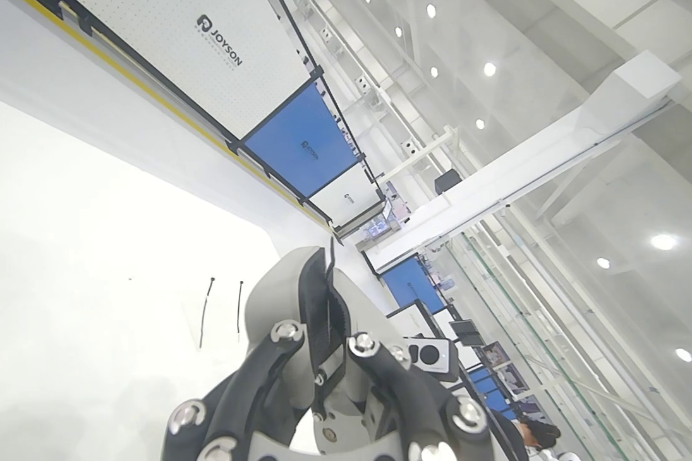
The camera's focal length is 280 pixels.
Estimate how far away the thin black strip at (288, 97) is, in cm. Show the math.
True span: about 77.5 cm
Endpoints: (241, 141), (321, 68)
Span in pixels = sqrt((321 - 241)^2 + (141 - 68)^2) = 108 px
Distance from the camera = focal length * true span / span in pixels = 280 * 77.5 / 108 = 200.9 cm
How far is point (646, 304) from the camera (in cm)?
333.5
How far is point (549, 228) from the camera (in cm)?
413.6
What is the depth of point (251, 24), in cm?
163.1
